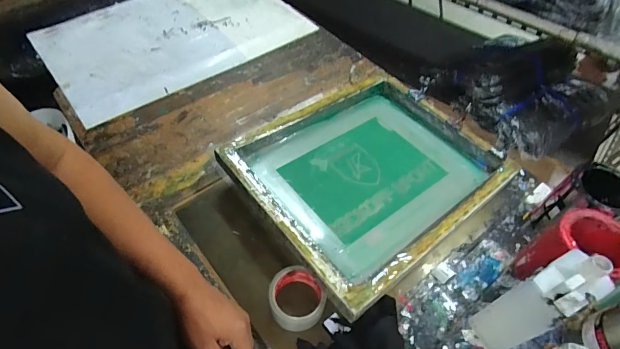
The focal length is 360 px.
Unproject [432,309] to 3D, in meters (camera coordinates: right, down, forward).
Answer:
(0.213, 0.234, 0.623)

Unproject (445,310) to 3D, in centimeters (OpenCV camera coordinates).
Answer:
(23.6, 23.6, 62.4)

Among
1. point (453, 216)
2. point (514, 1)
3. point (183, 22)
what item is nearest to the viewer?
point (453, 216)

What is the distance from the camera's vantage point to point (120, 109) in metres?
0.87

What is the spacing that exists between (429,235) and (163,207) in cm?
52.1

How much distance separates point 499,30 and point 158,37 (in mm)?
1444

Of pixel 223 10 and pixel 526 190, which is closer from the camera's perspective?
pixel 526 190

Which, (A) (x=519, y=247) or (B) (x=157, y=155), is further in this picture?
(B) (x=157, y=155)

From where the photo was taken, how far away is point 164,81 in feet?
3.06

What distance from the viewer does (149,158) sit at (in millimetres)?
802

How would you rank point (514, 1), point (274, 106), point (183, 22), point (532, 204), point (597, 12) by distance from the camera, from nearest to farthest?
point (532, 204)
point (274, 106)
point (183, 22)
point (597, 12)
point (514, 1)

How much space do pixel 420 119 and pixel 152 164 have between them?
64.9cm

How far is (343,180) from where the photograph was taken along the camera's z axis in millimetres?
747

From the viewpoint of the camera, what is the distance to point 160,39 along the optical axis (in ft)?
3.39

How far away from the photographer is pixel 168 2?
112.1 centimetres

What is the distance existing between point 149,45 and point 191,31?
13.3cm

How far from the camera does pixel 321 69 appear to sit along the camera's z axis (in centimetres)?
105.1

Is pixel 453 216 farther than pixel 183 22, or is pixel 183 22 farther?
pixel 183 22

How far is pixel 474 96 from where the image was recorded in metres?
1.41

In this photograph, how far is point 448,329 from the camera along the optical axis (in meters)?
0.60

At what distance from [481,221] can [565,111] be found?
0.95 m

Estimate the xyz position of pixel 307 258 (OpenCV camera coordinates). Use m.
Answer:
(-0.004, 0.137, 0.583)

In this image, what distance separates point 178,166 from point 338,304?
1.498ft
